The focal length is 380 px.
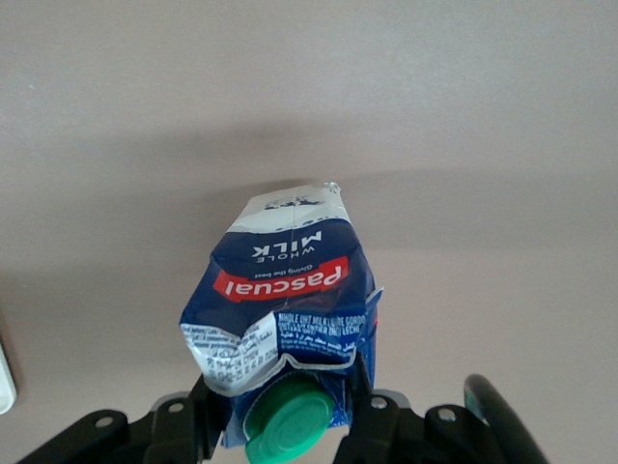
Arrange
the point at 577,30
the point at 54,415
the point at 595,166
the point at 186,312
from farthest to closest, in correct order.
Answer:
the point at 54,415, the point at 595,166, the point at 577,30, the point at 186,312

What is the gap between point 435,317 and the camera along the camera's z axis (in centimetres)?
43.1

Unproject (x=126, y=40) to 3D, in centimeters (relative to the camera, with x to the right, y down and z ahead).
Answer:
(-17.1, -18.0, 34.4)

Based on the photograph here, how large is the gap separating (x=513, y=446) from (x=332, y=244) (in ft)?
0.374

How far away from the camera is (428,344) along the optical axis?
1.454 feet

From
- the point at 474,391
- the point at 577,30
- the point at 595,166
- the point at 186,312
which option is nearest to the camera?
the point at 474,391

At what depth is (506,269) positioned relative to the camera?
40.8 centimetres

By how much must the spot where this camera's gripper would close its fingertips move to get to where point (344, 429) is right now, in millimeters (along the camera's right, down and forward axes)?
(54, 198, 324)

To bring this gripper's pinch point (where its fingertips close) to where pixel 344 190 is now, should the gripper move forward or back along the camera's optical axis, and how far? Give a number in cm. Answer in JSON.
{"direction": "forward", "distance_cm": 22.1}

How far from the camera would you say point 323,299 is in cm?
13.9

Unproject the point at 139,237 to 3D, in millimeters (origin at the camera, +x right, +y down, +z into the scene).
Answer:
(-188, 4, 408)

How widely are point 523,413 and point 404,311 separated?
0.222m

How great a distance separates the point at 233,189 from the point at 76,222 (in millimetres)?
179

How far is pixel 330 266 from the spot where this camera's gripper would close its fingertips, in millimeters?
49

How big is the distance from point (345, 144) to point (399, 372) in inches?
11.15

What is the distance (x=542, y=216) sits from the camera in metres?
0.388

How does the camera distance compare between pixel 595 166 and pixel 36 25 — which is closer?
pixel 36 25

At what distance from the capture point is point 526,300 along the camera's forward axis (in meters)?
0.420

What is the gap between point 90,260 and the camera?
1.374ft

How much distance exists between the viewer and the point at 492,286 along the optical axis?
1.365 ft

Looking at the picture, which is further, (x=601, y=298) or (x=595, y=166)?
(x=601, y=298)

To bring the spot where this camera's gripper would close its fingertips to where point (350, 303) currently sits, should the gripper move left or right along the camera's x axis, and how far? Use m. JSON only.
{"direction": "right", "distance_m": 0.025}

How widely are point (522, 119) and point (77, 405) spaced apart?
62.7cm

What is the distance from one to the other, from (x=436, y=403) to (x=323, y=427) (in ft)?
1.287

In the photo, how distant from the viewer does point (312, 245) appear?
18.8 cm

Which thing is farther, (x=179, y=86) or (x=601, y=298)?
(x=601, y=298)

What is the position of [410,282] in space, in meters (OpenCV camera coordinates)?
(0.111, 0.055, 0.417)
